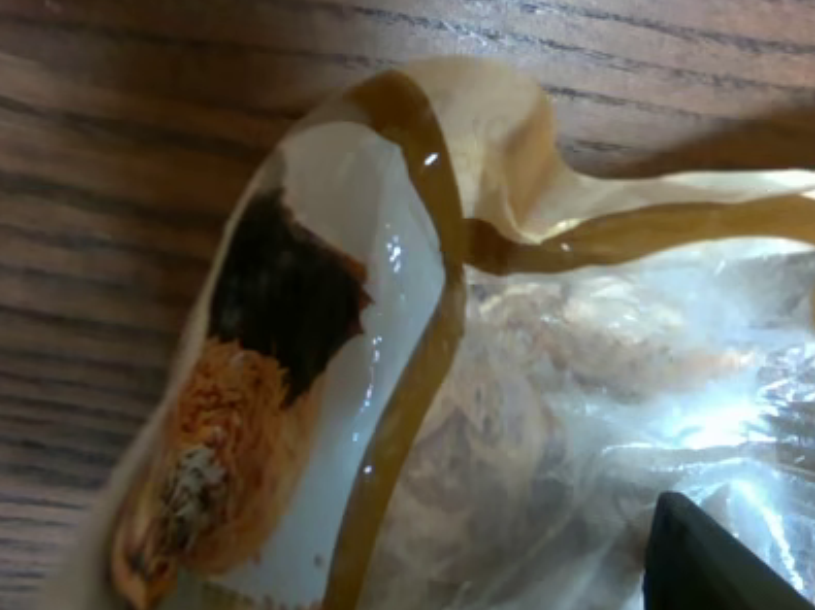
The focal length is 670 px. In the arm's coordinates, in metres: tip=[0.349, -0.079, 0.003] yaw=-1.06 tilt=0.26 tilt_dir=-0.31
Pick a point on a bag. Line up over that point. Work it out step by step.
Bag: pixel (463, 396)
Going straight down, the gripper lands at: (433, 518)
Offset right in the image ≈ 0.004 m
Offset up in the image ≈ 0.018 m
Image right, in the arm's axes = (cos(yaw), sin(yaw)) = (cos(-1.06), sin(-1.06)) = (0.489, -0.872)
Image up, in the arm's axes = (-sin(yaw), cos(yaw)) = (0.872, 0.489)
Move = offset right × image right + offset up × image up = 0.004 × (0.489, -0.872) + 0.018 × (0.872, 0.489) = (0.018, 0.005) m
Target = tip + move = (0.349, -0.079) + (0.018, 0.005) = (0.367, -0.074) m
Length of the move = √(0.018² + 0.005²) = 0.019 m
Already lined up (within 0.02 m)? 0.019 < 0.02, so yes
